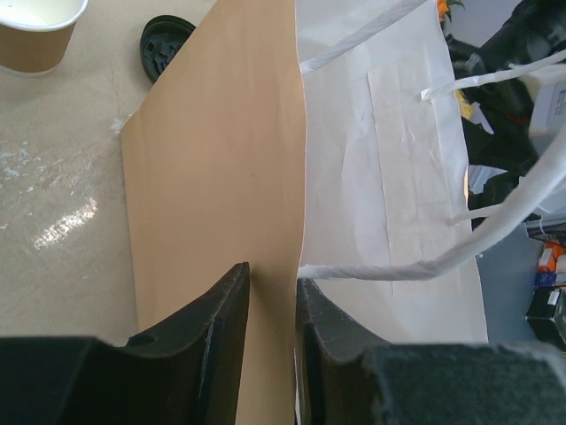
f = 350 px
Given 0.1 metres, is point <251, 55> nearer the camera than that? No.
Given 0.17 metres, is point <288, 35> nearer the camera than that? Yes.
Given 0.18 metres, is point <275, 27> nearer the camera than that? Yes.
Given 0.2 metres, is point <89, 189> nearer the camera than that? No.
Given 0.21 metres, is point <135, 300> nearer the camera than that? No.
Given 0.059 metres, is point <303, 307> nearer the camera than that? No.
